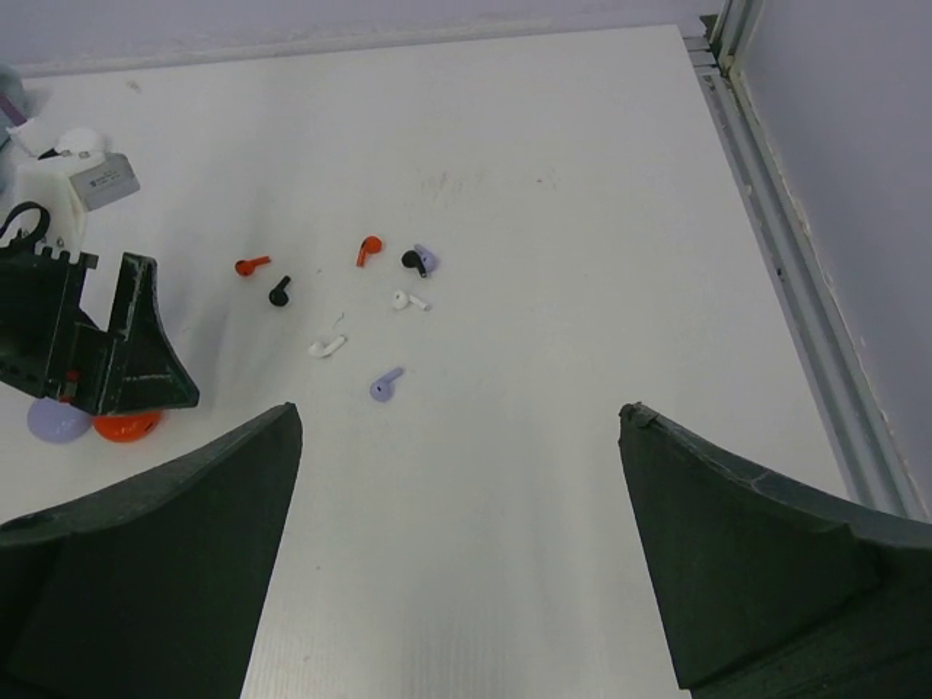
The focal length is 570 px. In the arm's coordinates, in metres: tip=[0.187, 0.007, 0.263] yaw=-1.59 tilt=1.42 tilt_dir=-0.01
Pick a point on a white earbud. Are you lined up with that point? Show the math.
White earbud: pixel (318, 350)
Going straight down, the gripper lands at: (495, 576)
Gap right in the picture ≈ -0.138 m
Gap up in the picture ≈ 0.173 m
Picture right, in the arm's axes = (cos(yaw), sin(yaw)) = (cos(-1.59), sin(-1.59)) = (-0.019, -1.000)
Picture up, in the arm's axes = (-sin(yaw), cos(yaw)) = (1.000, -0.019)
Move = gap right · picture right + gap up · picture up = -0.138 · (-0.019, -1.000) + 0.173 · (1.000, -0.019) = (0.176, 0.135) m
Goal = tip + move = (0.187, 0.007) + (0.176, 0.135) = (0.363, 0.142) m
Distance to move = √(0.176² + 0.135²) = 0.222 m
Lined up (within 0.02 m)? 0.222 ≥ 0.02, so no
